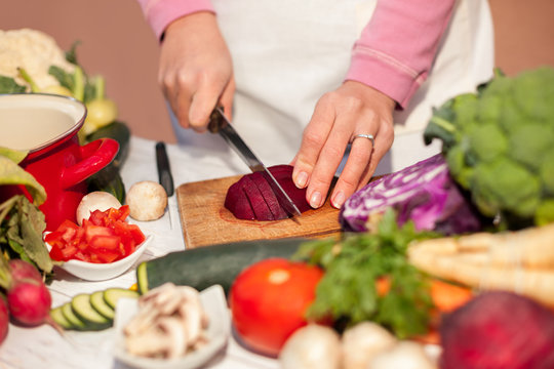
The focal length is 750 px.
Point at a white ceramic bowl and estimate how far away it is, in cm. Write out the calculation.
Location: (105, 268)
Edge pixels: (64, 270), (151, 241)
Size in the image = sqrt((151 - 64)**2 + (270 - 241)**2) = 92 px
Physical size ~ 9.3 cm
Depth = focal length * physical size / size in the image = 750 * 9.3 / 92 = 75.8 cm
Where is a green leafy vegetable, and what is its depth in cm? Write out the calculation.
Location: (364, 275)
Edge pixels: (297, 253), (431, 300)
Size in the image = sqrt((431 - 297)**2 + (300 - 253)**2) = 142 px
Physical size ~ 11.4 cm
Depth = focal length * physical size / size in the image = 750 * 11.4 / 142 = 60.2 cm
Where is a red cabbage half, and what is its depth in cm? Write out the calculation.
Location: (413, 200)
Edge pixels: (345, 202), (470, 202)
Size in the image = 470 - 345 = 125 px
Physical size ~ 11.8 cm
Depth = focal length * physical size / size in the image = 750 * 11.8 / 125 = 70.8 cm
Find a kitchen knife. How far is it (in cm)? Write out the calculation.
Location: (248, 157)
Edge pixels: (211, 113), (299, 215)
Size in the image = sqrt((299 - 211)**2 + (215 - 113)**2) = 135 px
Physical size ~ 17.9 cm
Depth = focal length * physical size / size in the image = 750 * 17.9 / 135 = 99.4 cm
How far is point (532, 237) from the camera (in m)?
0.601
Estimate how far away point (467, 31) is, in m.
1.100
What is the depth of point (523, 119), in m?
0.607
